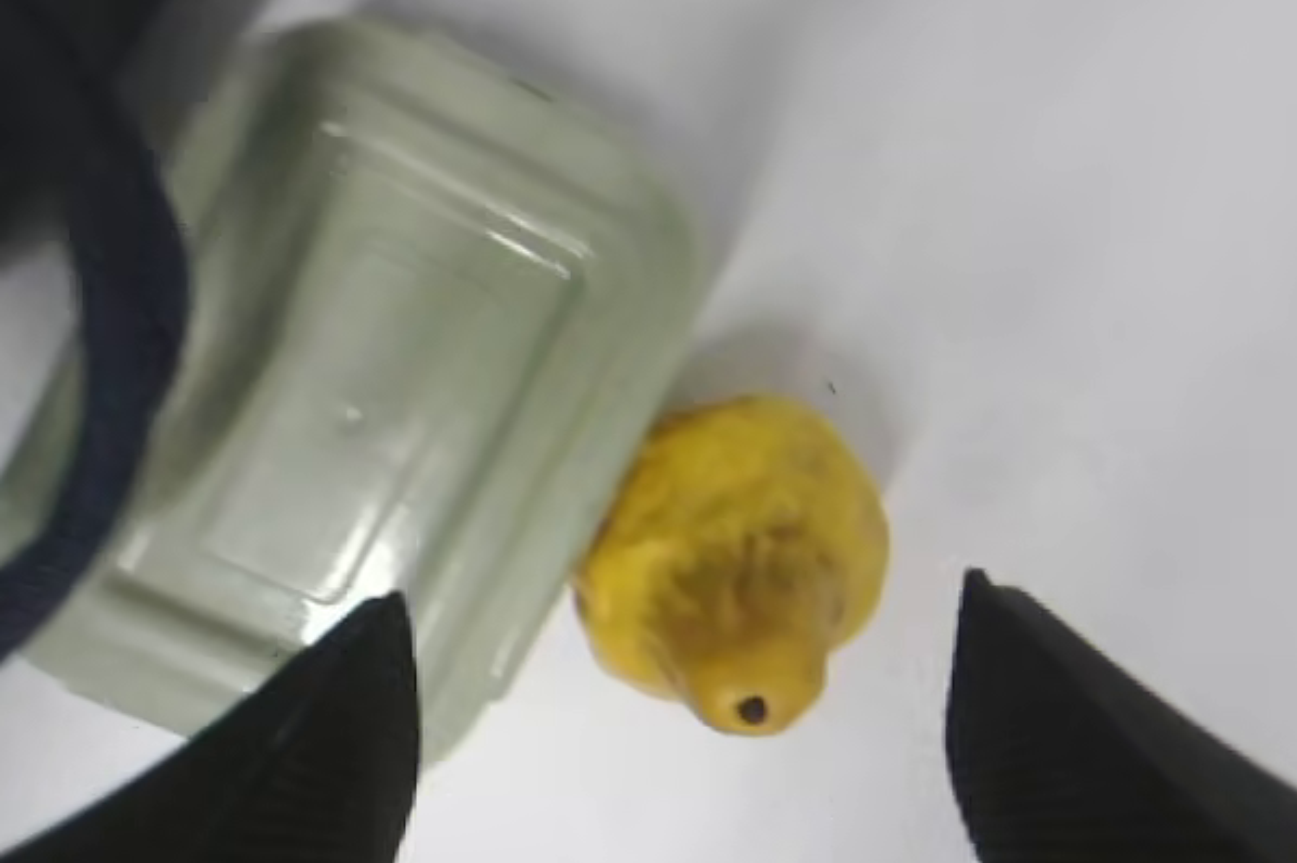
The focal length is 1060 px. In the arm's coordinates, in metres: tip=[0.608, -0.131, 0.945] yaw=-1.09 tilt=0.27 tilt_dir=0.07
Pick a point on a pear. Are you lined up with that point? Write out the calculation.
Pear: at (738, 556)
Going straight down, the gripper lands at: (627, 485)
Gap right in the image ≈ 0.022 m
Gap up in the image ≈ -0.012 m
Image right, in the arm's axes = (cos(yaw), sin(yaw)) = (cos(-1.09), sin(-1.09)) = (0.462, -0.887)
Image up, in the arm's axes = (-sin(yaw), cos(yaw)) = (0.887, 0.462)
Move = gap right × image right + gap up × image up = 0.022 × (0.462, -0.887) + (-0.012) × (0.887, 0.462) = (0.000, -0.025) m
Goal = tip + move = (0.608, -0.131) + (0.000, -0.025) = (0.608, -0.156) m
Length of the move = √(0.000² + (-0.025)²) = 0.025 m
Lined up (within 0.02 m)? 0.025 ≥ 0.02, so no
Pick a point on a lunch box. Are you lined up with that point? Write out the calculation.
Lunch box: at (391, 441)
Going straight down, the gripper lands at: (627, 485)
Gap right in the image ≈ -0.045 m
Gap up in the image ≈ 0.011 m
Image right, in the arm's axes = (cos(yaw), sin(yaw)) = (cos(-1.09), sin(-1.09)) = (0.462, -0.887)
Image up, in the arm's axes = (-sin(yaw), cos(yaw)) = (0.887, 0.462)
Move = gap right × image right + gap up × image up = -0.045 × (0.462, -0.887) + 0.011 × (0.887, 0.462) = (-0.011, 0.045) m
Goal = tip + move = (0.608, -0.131) + (-0.011, 0.045) = (0.597, -0.086) m
Length of the move = √((-0.011)² + 0.045²) = 0.046 m
Lined up (within 0.02 m)? 0.046 ≥ 0.02, so no
